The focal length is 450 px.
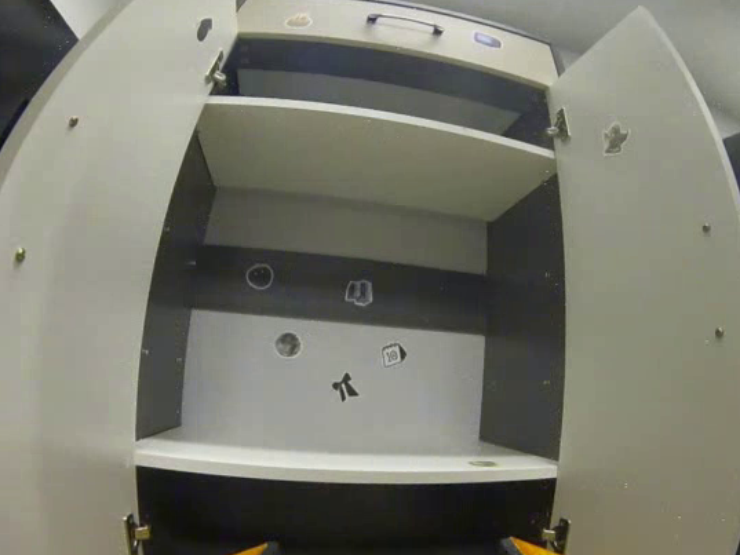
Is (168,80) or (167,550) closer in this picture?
(168,80)

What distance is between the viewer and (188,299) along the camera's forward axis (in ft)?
1.95

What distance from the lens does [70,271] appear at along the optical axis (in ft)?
0.74

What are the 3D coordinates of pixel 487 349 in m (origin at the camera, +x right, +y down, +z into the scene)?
(0.187, 0.127, 0.689)

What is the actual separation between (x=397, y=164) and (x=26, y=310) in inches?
19.92

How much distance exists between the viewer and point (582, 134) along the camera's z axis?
48.1 centimetres

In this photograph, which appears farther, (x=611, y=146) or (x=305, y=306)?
(x=305, y=306)

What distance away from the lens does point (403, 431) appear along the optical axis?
0.66 meters

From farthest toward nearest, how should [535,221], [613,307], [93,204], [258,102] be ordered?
[535,221] > [258,102] > [613,307] > [93,204]

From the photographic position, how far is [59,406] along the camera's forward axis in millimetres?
209

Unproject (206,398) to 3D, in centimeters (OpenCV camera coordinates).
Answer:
(-24.5, 19.2, 60.4)

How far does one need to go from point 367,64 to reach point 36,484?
2.140ft

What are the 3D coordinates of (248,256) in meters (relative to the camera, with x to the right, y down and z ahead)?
(-0.183, -0.040, 0.661)

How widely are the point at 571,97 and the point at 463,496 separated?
2.304 feet

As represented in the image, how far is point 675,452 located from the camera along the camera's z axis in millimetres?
268

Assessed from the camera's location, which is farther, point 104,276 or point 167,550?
point 167,550

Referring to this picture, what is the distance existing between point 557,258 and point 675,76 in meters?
0.30

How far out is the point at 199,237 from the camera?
615mm

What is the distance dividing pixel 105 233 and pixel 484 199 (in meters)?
0.54

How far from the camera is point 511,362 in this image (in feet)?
1.95

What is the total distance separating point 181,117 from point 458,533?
772 mm

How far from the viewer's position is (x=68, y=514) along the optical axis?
191mm

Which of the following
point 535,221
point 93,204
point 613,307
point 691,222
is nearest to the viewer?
point 93,204
